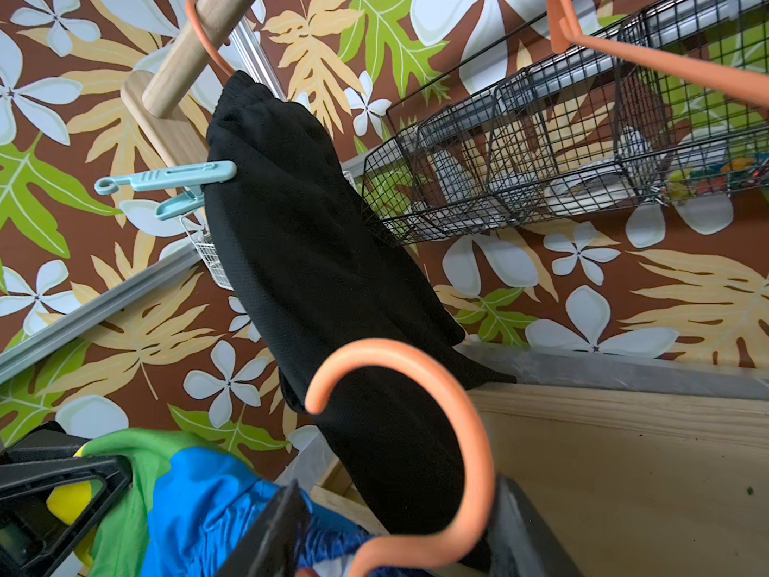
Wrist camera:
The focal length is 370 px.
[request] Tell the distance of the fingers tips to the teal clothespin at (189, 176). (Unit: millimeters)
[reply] Around 203 mm.
